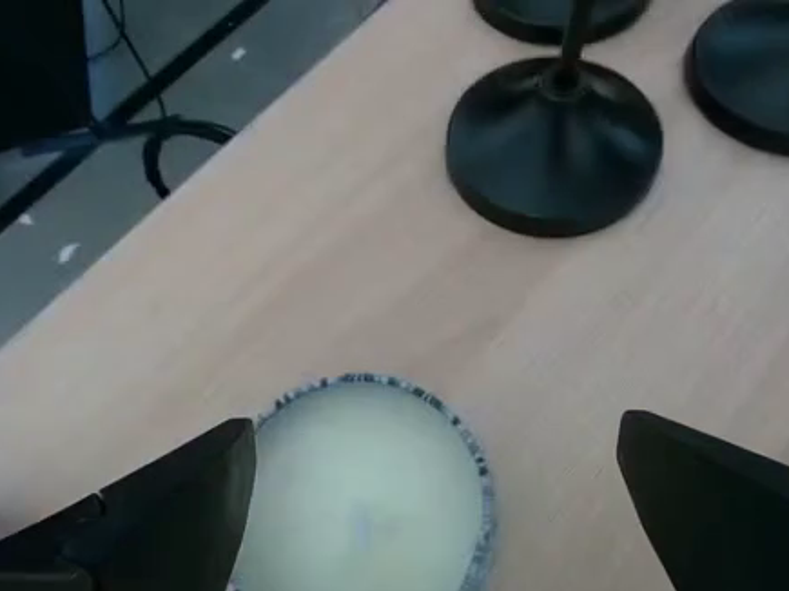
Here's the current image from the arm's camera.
The forward offset of the white tealight candle at x=365, y=512 from the gripper's fingertips along the gripper's axis is 0.009 m.
I need to move sideways to line up with the white tealight candle at x=365, y=512, and the move is 0.013 m to the left.
In the gripper's camera frame, the direction toward the white tealight candle at x=365, y=512 is down.
